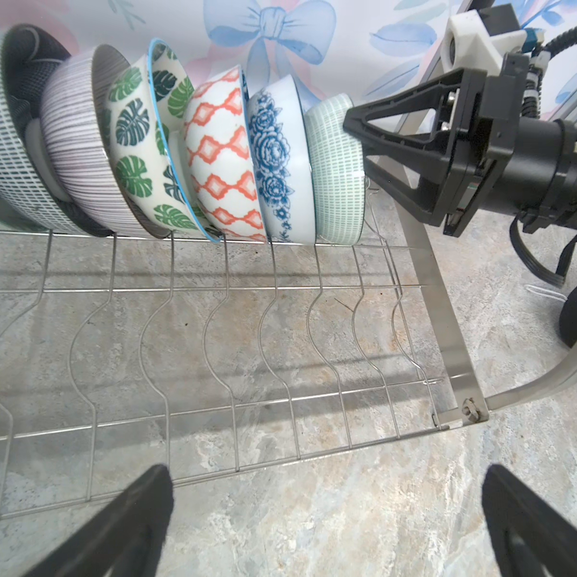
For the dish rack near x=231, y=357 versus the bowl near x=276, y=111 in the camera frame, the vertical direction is down.
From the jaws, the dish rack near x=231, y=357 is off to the left as seen in the photo.
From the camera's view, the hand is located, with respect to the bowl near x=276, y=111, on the right.
